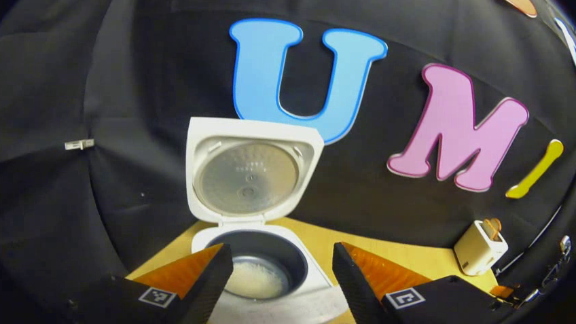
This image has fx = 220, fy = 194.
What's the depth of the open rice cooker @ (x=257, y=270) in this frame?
17.5 inches.
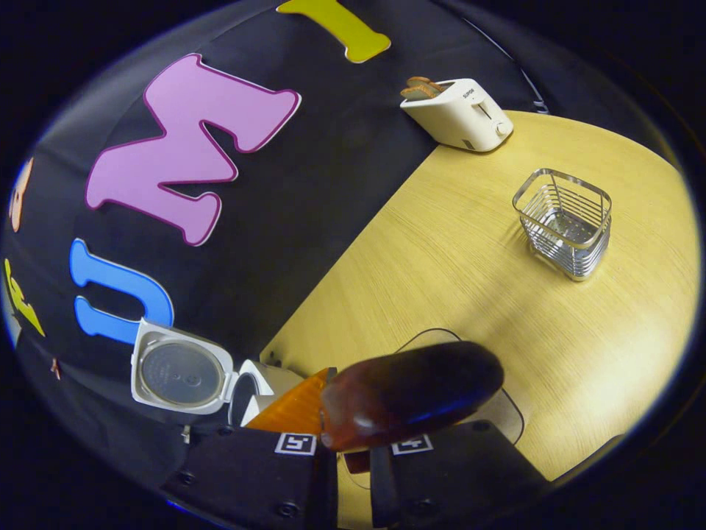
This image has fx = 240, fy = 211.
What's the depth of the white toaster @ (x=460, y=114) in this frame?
12.1 inches.
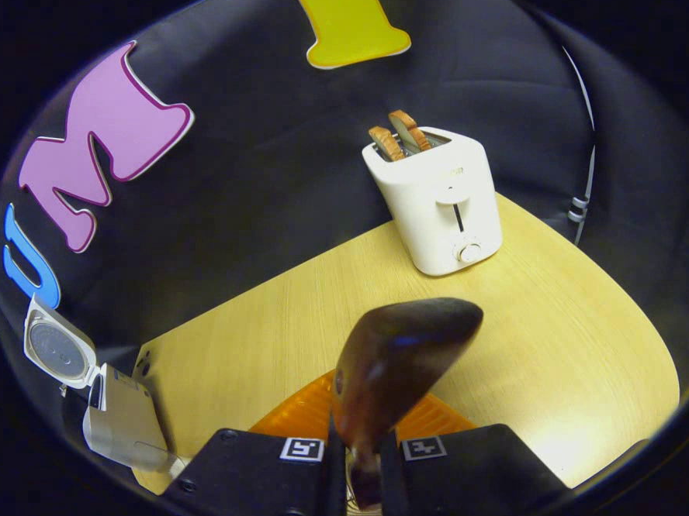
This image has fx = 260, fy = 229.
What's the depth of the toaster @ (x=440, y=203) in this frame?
9.0 inches.
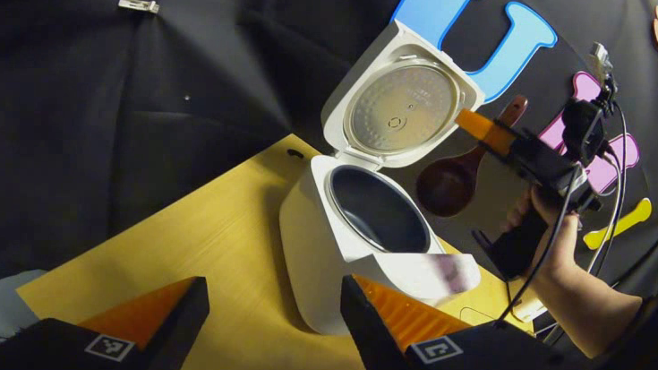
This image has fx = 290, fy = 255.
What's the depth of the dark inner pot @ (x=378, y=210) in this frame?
21.4 inches.
